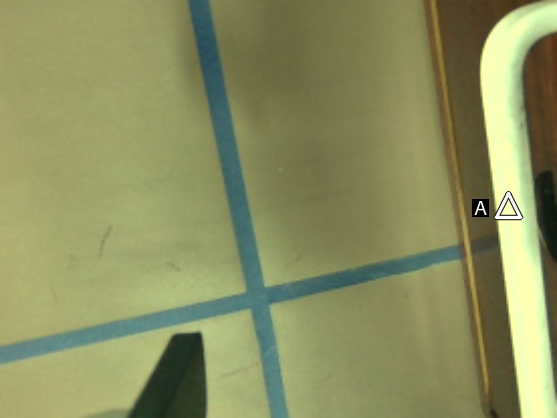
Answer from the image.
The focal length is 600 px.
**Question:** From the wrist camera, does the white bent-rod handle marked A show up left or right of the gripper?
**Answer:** right

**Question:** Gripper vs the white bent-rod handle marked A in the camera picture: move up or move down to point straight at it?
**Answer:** up

